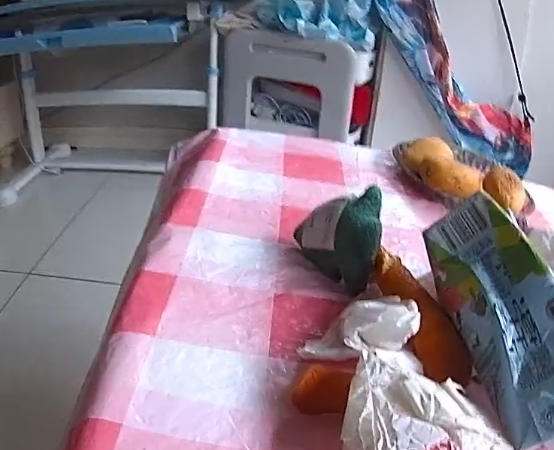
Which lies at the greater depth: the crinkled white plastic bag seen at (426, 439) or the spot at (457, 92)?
the spot at (457, 92)

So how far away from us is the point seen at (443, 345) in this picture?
21.2 cm

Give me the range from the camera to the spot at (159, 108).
144.1 cm

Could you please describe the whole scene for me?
A table with a pink, red and white checked cover holds a carton, a dark green object, some orange pieces, crumpled white wrapping and a dish of yellowish, rounded items. Behind it are a grey stool, a light-coloured frame with a blue top and a colourful hanging cloth. The floor is covered in pale tiles.

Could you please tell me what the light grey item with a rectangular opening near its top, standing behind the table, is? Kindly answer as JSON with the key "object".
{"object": "stool"}

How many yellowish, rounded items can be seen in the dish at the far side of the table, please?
There are three of them.

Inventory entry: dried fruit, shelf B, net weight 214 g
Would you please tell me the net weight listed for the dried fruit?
214 g

